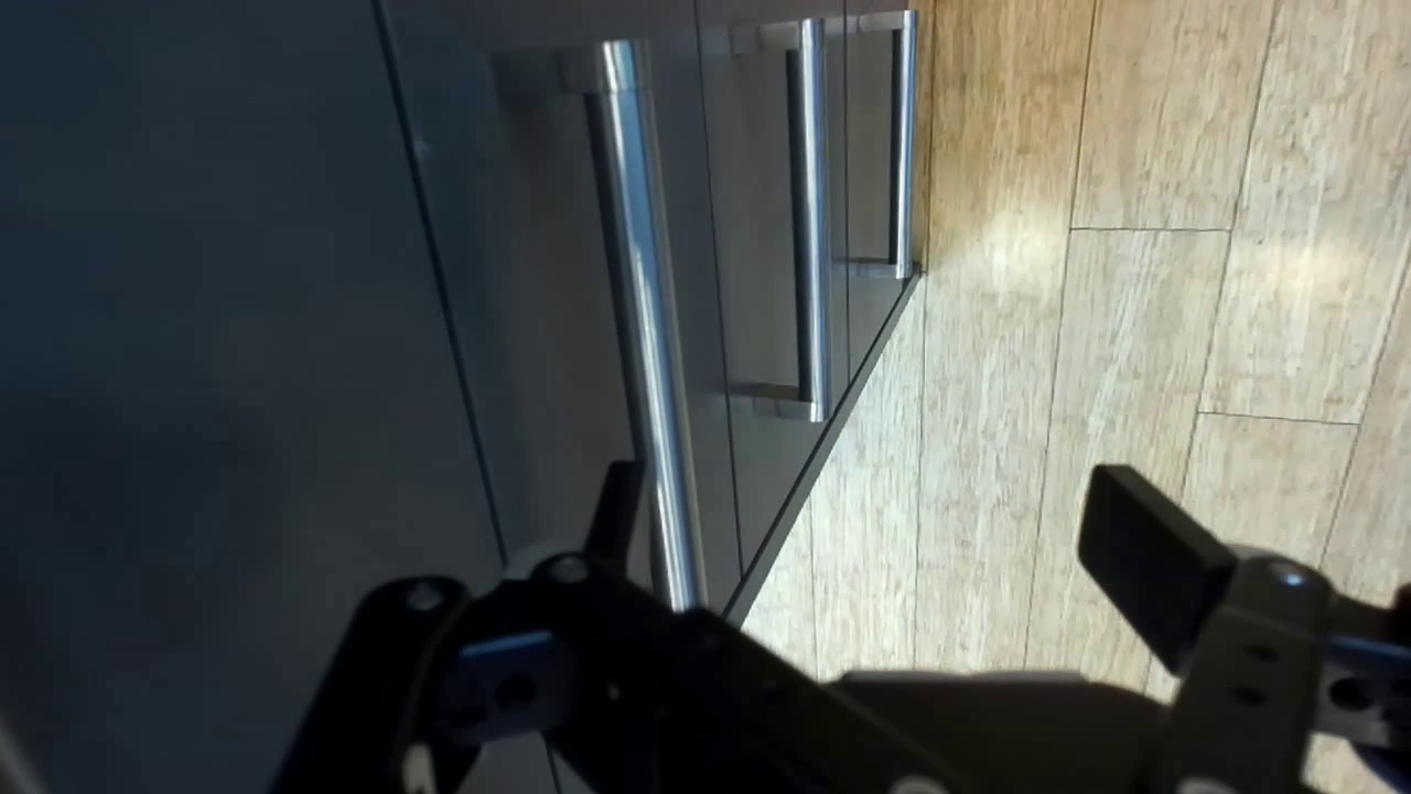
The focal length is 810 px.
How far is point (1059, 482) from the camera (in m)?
0.896
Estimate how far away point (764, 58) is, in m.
0.348
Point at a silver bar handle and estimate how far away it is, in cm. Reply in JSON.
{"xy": [620, 95], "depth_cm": 17.5}
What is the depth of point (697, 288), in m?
0.306
